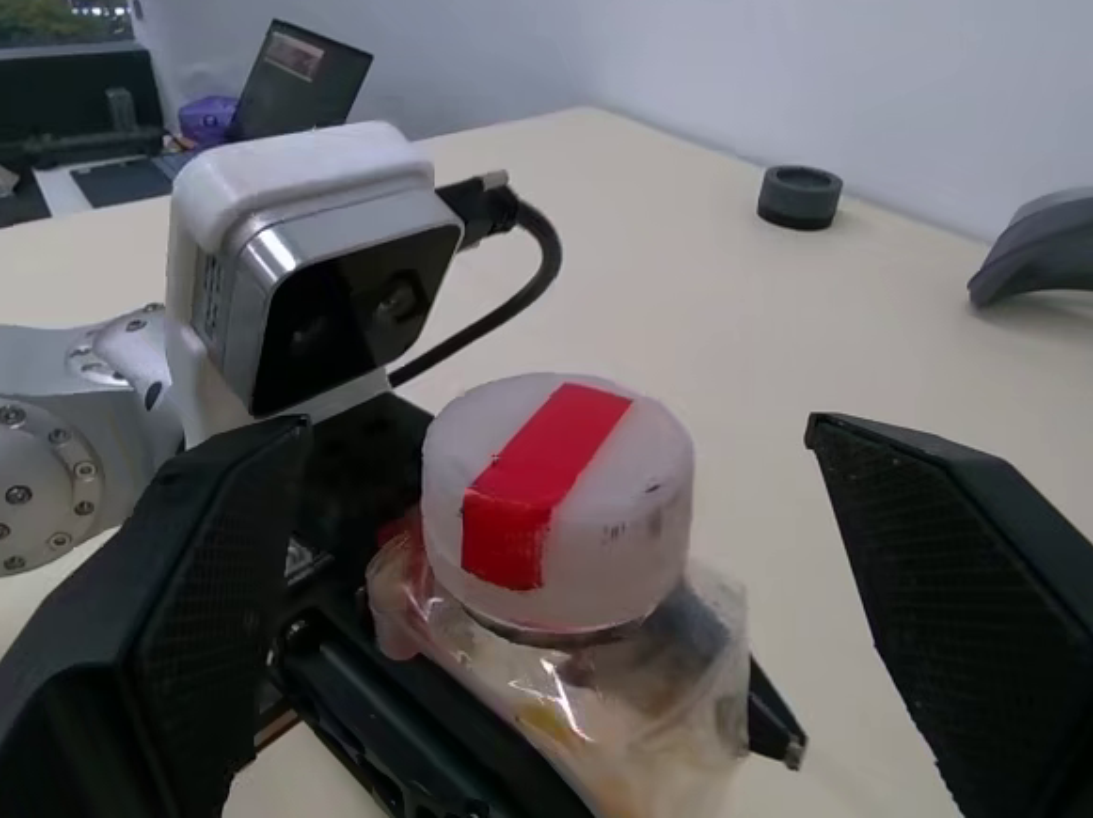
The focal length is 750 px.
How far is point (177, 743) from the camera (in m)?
0.062
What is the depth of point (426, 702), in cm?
12.2
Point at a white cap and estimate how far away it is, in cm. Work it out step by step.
Position in the image: (559, 478)
Edge pixels: (424, 499), (689, 508)
Apparent span = √((689 − 424)² + (508 − 499)²) = 265 px
Physical span ≈ 3.6 cm
Distance from the camera = focal length × physical span ÷ apparent span = 750 × 3.6 ÷ 265 = 10.2 cm
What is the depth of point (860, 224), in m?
0.625
